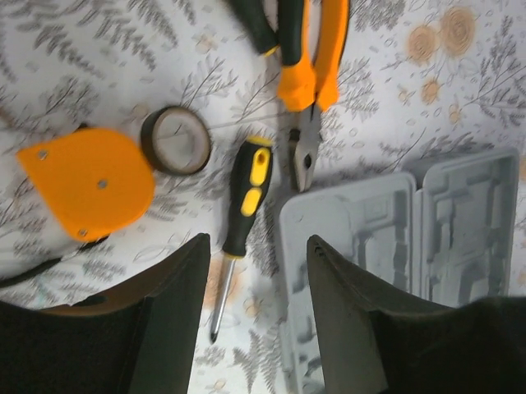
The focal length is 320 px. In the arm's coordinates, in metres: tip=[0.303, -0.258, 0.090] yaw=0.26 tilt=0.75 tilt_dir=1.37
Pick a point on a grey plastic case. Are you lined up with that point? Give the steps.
Grey plastic case: pixel (428, 226)
Going straight down, the gripper lands at: (214, 204)
Offset right in the picture: about 0.192 m
Offset up in the picture: about -0.034 m
Picture right, in the arm's axes = (cos(yaw), sin(yaw)) = (cos(0.26), sin(0.26)) = (0.966, 0.257)
Picture up, in the arm's axes = (-sin(yaw), cos(yaw)) = (-0.257, 0.966)
Move = offset right * picture right + offset up * picture up = 0.192 * (0.966, 0.257) + (-0.034) * (-0.257, 0.966) = (0.194, 0.017) m
Target = tip + move = (0.303, -0.258) + (0.194, 0.017) = (0.497, -0.241) m
Distance to move = sqrt(0.194^2 + 0.017^2) = 0.195 m
Lined up (within 0.02 m)? 0.195 >= 0.02, so no
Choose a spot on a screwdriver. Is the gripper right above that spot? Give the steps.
Screwdriver: pixel (251, 174)
Going straight down, the gripper lands at: (214, 204)
Offset right in the picture: about 0.018 m
Offset up in the picture: about 0.023 m
Picture right, in the arm's axes = (cos(yaw), sin(yaw)) = (cos(0.26), sin(0.26)) = (0.966, 0.257)
Picture up, in the arm's axes = (-sin(yaw), cos(yaw)) = (-0.257, 0.966)
Move = offset right * picture right + offset up * picture up = 0.018 * (0.966, 0.257) + 0.023 * (-0.257, 0.966) = (0.011, 0.027) m
Target = tip + move = (0.303, -0.258) + (0.011, 0.027) = (0.314, -0.231) m
Distance to move = sqrt(0.011^2 + 0.027^2) = 0.029 m
Lined up (within 0.02 m)? 0.029 >= 0.02, so no
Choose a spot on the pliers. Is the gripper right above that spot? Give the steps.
Pliers: pixel (307, 88)
Going straight down, the gripper lands at: (214, 204)
Offset right in the picture: about 0.053 m
Offset up in the picture: about 0.076 m
Picture right, in the arm's axes = (cos(yaw), sin(yaw)) = (cos(0.26), sin(0.26)) = (0.966, 0.257)
Picture up, in the arm's axes = (-sin(yaw), cos(yaw)) = (-0.257, 0.966)
Move = offset right * picture right + offset up * picture up = 0.053 * (0.966, 0.257) + 0.076 * (-0.257, 0.966) = (0.032, 0.087) m
Target = tip + move = (0.303, -0.258) + (0.032, 0.087) = (0.335, -0.171) m
Distance to move = sqrt(0.032^2 + 0.087^2) = 0.093 m
Lined up (within 0.02 m)? 0.093 >= 0.02, so no
